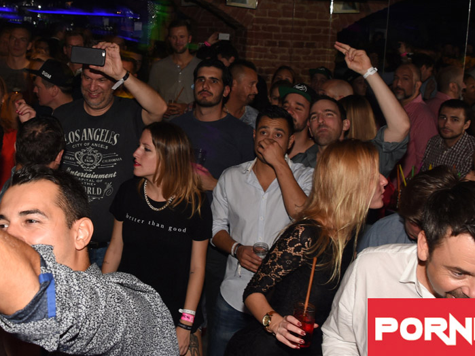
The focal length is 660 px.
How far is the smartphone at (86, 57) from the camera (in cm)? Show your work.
Edges: (70, 54), (105, 58)
True span across the line of sight ≈ 14.5 cm
Span in pixels = √((105 - 70)² + (58 - 54)²) = 35 px
Distance from the camera = focal length × true span / span in pixels = 660 × 14.5 / 35 = 273.4 cm
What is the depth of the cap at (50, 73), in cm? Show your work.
Edges: (30, 69), (69, 89)
True span across the line of sight ≈ 24.1 cm
Span in pixels = √((69 - 30)² + (89 - 69)²) = 44 px
Distance from the camera = focal length × true span / span in pixels = 660 × 24.1 / 44 = 361.5 cm
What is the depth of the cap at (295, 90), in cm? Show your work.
Edges: (278, 91), (315, 94)
True span across the line of sight ≈ 18.4 cm
Span in pixels = √((315 - 278)² + (94 - 91)²) = 37 px
Distance from the camera = focal length × true span / span in pixels = 660 × 18.4 / 37 = 328.2 cm
